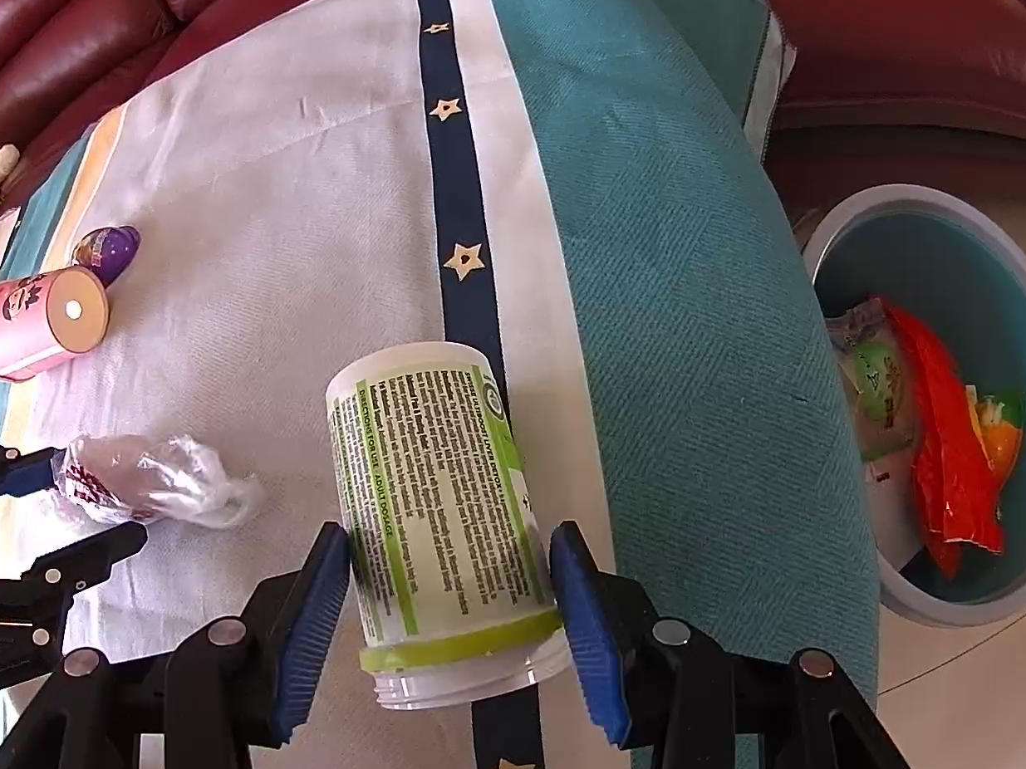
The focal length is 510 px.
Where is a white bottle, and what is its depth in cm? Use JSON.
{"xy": [446, 514], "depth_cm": 11.1}
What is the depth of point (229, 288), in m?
0.228
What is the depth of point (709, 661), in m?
0.066
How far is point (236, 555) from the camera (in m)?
0.183
